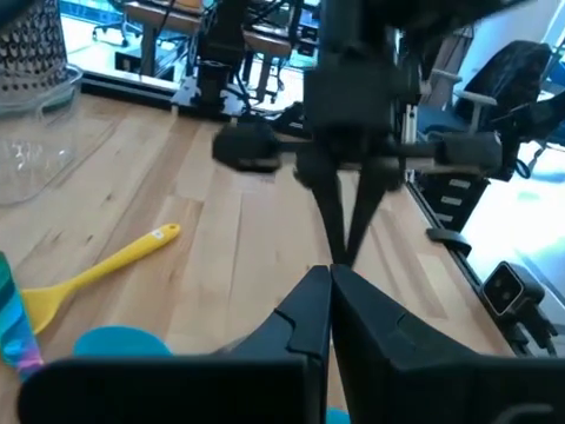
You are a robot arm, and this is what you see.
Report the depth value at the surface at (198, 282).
344 millimetres
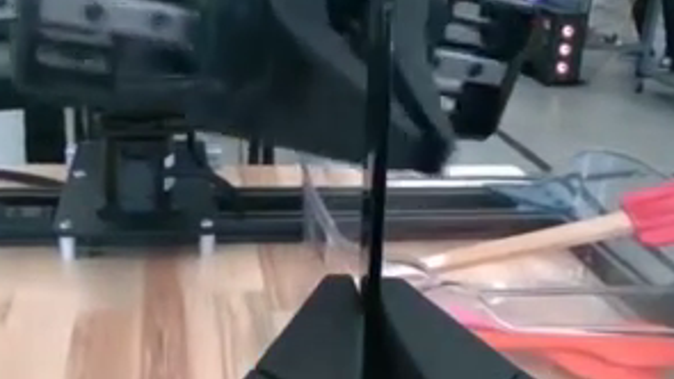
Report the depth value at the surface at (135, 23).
223 millimetres
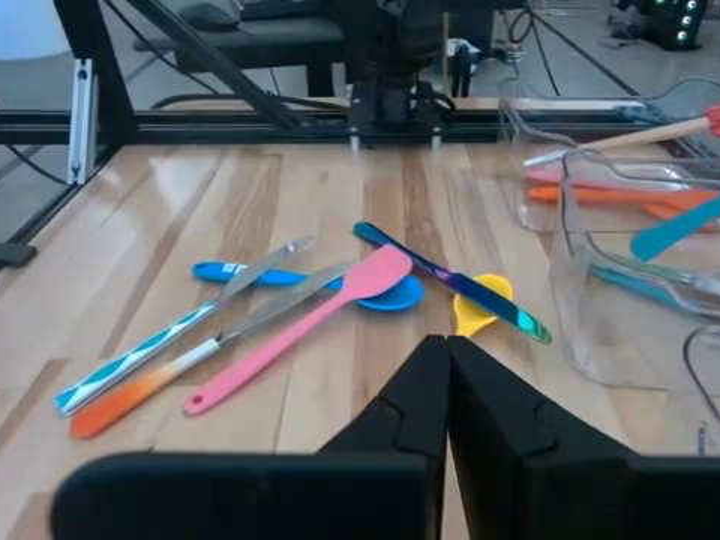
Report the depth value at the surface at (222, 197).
551 millimetres
